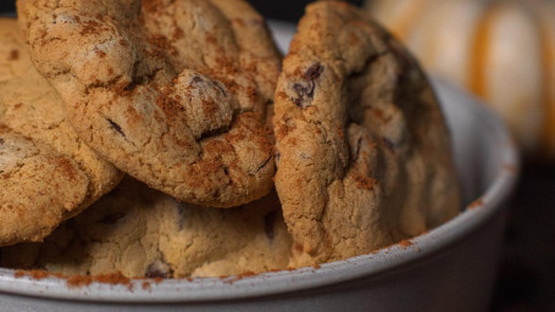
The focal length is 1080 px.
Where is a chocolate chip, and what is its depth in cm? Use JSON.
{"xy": [307, 85], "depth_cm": 28.3}
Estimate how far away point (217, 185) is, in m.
0.269
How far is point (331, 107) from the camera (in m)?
0.285
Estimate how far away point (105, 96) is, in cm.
26.5
